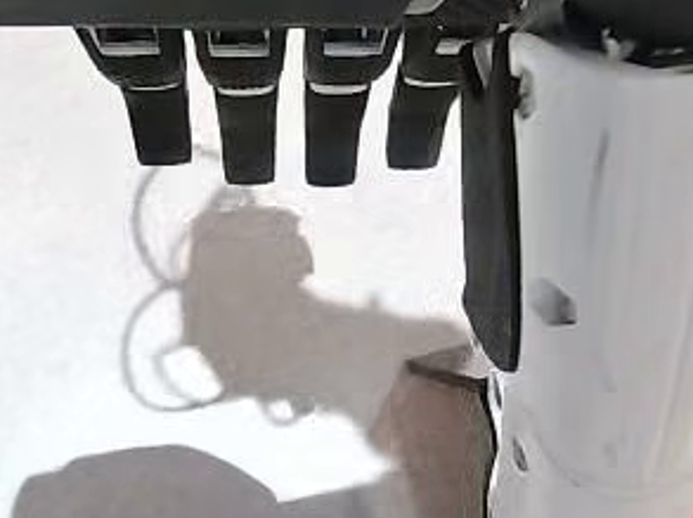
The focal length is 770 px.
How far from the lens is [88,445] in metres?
0.554

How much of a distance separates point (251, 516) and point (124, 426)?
0.375ft

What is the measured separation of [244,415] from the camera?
577 millimetres

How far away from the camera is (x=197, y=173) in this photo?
607mm

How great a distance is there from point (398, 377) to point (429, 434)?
0.158ft

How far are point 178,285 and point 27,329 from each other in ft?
0.382

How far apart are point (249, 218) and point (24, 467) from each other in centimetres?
24.6

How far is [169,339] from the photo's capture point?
1.899 feet

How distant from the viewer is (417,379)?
0.604 metres

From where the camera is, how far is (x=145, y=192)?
1.960 feet

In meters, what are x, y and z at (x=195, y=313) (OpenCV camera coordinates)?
(-0.117, 0.042, 0.586)

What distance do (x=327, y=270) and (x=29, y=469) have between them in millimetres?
264

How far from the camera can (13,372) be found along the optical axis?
1.821ft

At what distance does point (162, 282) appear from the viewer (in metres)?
0.586

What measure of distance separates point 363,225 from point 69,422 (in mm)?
269

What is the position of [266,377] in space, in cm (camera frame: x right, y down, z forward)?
(-6.2, 9.1, 58.6)

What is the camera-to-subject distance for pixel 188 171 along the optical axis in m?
0.605

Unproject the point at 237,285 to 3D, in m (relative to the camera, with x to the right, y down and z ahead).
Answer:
(-0.086, 0.021, 0.596)
